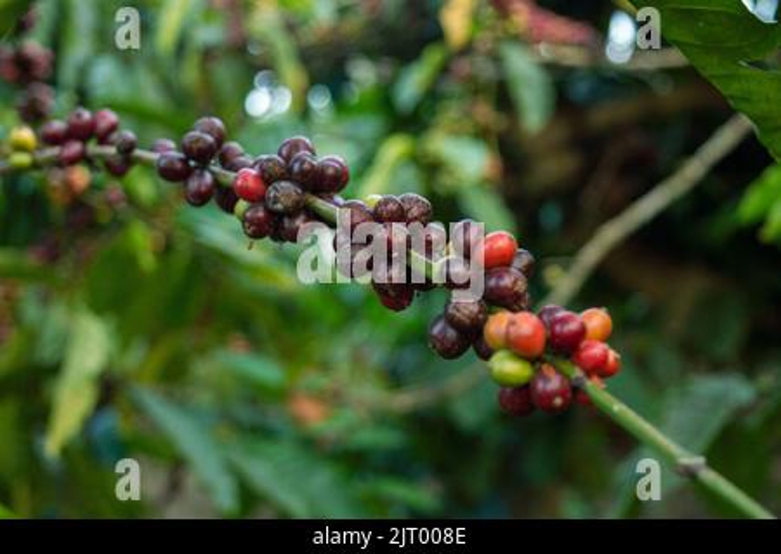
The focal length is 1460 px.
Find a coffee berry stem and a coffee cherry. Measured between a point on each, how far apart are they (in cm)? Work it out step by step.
Coffee berry stem: at (662, 443), depth ~ 50.8 cm
Coffee cherry: at (551, 389), depth ~ 50.1 cm
Difference in the image plane ~ 4.4 cm
Depth difference = 50.8 - 50.1 = 0.7 cm
Distance = sqrt(difference in the image plane**2 + depth difference**2) = sqrt(4.4**2 + 0.7**2) = 4.5 cm
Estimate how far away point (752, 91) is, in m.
0.548
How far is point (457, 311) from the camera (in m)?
0.505
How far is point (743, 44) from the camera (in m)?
0.548
